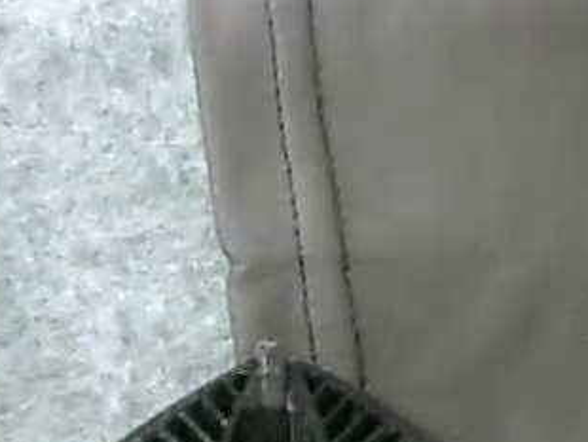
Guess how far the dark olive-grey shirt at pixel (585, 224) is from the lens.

Approximately 127 millimetres

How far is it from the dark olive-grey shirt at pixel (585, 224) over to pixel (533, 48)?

Approximately 28 millimetres

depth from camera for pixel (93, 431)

Approximately 134 millimetres

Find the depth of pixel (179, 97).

Approximately 141 millimetres

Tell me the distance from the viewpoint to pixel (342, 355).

Approximately 128 millimetres

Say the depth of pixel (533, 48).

Approximately 131 millimetres

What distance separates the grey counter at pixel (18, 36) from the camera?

Approximately 144 millimetres

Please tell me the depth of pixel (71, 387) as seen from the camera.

Approximately 136 millimetres

